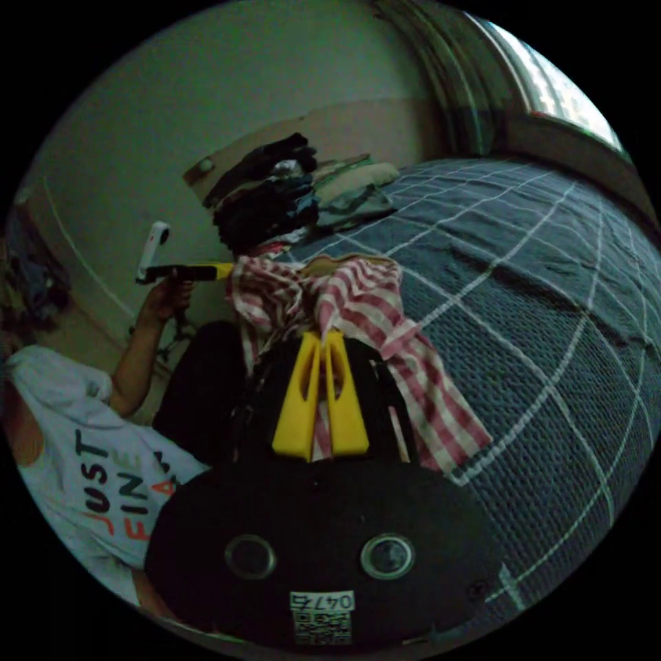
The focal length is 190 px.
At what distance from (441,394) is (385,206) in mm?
734

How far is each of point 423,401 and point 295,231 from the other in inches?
33.39

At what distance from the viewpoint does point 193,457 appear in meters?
0.403

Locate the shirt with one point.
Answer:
[358,302]

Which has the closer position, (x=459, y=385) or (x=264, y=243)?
(x=459, y=385)

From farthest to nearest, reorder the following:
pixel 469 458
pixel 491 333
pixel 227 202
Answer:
pixel 227 202 > pixel 491 333 > pixel 469 458

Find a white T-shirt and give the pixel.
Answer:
(76, 468)

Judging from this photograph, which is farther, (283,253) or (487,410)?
(283,253)

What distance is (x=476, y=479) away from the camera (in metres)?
0.168

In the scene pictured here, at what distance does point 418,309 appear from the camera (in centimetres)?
36.6

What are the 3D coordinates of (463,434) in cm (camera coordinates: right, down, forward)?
(18.6, 13.7, 21.3)

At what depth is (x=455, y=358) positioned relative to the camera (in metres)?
0.282

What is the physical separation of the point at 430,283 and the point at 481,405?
277 mm

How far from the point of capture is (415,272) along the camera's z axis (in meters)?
0.428

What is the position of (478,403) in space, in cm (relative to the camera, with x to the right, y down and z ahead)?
(22.0, 10.0, 22.7)

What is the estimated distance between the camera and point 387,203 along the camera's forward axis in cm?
67.1

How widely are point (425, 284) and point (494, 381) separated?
9.98 inches

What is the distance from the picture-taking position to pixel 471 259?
38.0cm

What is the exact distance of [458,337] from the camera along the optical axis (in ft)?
0.986
